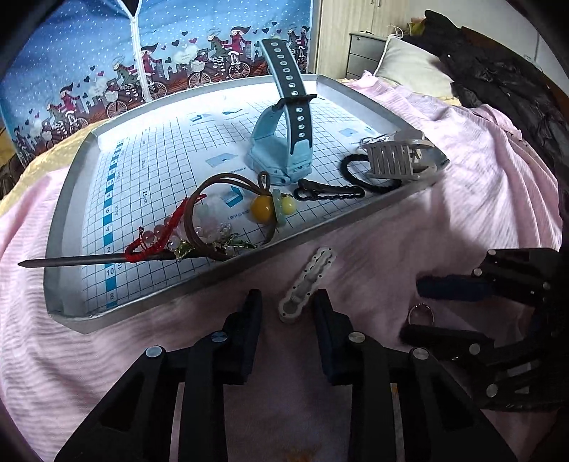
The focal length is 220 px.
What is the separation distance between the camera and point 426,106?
12.41 inches

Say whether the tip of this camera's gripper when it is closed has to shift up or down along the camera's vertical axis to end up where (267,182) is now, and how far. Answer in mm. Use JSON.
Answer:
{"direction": "up", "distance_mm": 72}

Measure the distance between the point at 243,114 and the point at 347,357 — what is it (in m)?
0.262

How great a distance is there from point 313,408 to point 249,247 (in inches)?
3.74

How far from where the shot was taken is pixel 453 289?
4.32 inches

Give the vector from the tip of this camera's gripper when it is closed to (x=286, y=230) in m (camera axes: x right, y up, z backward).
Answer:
(0.001, 0.041, -0.010)

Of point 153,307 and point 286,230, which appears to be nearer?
point 153,307

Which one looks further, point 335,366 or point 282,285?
point 282,285

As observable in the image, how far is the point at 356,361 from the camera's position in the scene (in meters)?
0.068

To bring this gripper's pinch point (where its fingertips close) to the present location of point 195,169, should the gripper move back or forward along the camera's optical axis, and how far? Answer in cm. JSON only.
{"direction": "forward", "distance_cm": 3.7}

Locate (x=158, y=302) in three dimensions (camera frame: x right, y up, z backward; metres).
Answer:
(-0.069, -0.034, -0.100)

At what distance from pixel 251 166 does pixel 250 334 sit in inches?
5.27

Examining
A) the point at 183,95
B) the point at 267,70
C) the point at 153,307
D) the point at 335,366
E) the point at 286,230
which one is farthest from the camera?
the point at 267,70

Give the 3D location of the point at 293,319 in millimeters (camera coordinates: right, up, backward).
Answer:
(4, -41, -106)

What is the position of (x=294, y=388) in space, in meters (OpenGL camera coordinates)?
(0.004, -0.072, -0.087)

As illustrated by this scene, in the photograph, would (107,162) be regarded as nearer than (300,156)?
No

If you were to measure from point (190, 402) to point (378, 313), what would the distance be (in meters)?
0.102

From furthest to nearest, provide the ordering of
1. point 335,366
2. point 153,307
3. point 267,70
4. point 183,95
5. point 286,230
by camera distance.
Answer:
1. point 267,70
2. point 183,95
3. point 286,230
4. point 153,307
5. point 335,366

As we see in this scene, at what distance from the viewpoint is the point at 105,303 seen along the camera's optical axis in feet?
0.334

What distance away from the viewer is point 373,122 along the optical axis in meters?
0.236

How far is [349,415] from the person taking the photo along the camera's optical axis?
0.080 meters

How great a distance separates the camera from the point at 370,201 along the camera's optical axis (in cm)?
12.6

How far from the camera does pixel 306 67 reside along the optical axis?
2.858ft

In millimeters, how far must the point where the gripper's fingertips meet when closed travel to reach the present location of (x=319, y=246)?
37

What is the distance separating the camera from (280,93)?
11.3cm

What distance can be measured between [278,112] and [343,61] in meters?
1.244

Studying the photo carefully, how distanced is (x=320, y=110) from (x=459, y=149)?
21.8 centimetres
